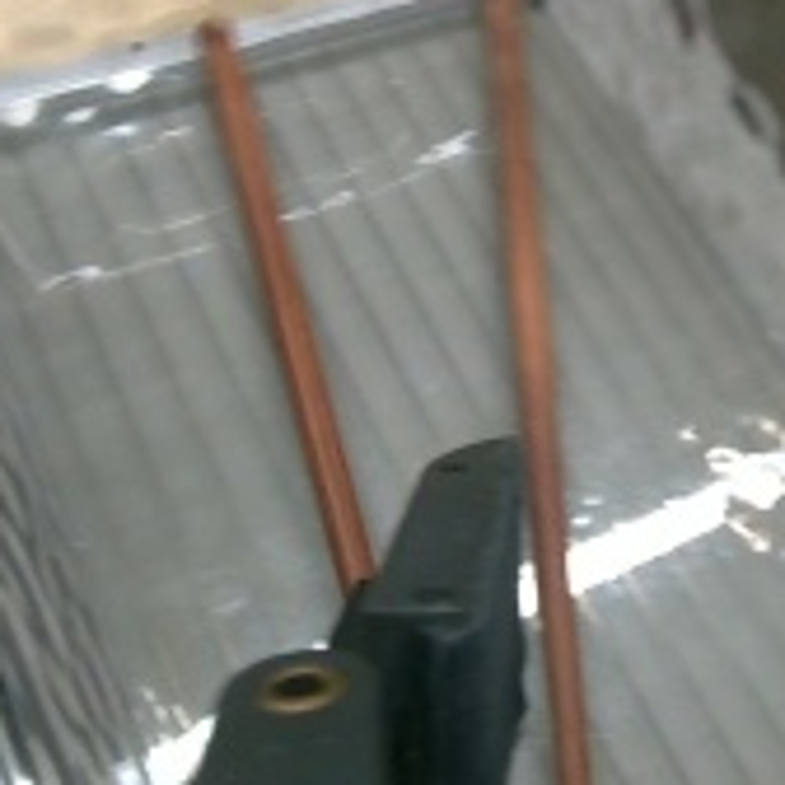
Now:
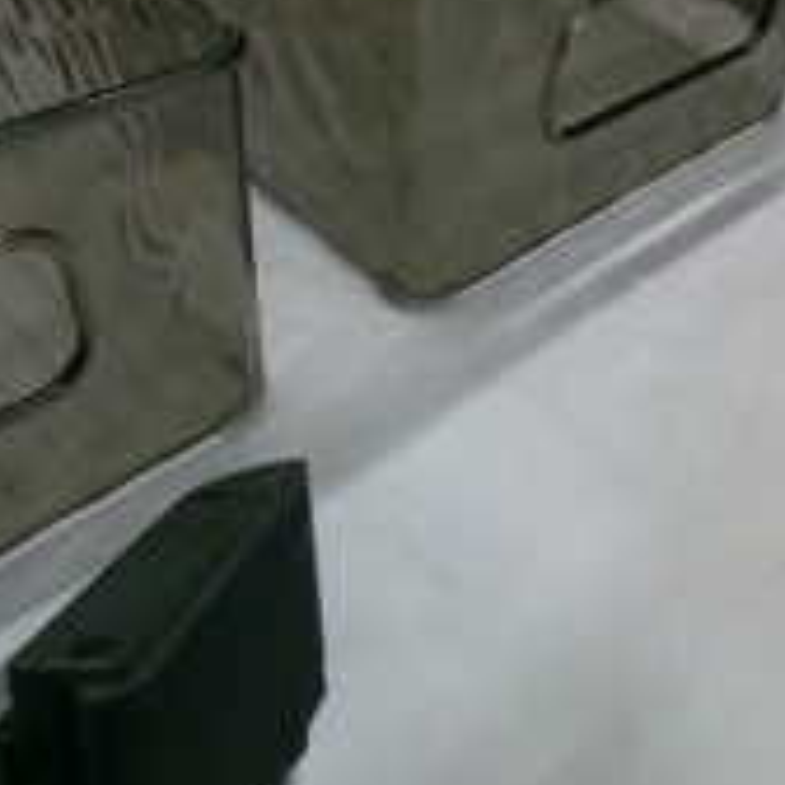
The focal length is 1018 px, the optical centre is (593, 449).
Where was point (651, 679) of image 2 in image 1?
out of view
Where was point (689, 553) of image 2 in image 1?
out of view
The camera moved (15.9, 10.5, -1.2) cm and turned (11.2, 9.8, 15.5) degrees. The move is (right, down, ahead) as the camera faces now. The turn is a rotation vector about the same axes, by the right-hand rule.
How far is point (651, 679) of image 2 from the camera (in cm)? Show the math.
Match in image 1: out of view, so can't triangulate
Estimated depth ≈ 17.6 cm
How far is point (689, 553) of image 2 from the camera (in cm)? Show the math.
Match in image 1: out of view, so can't triangulate
Estimated depth ≈ 19.5 cm
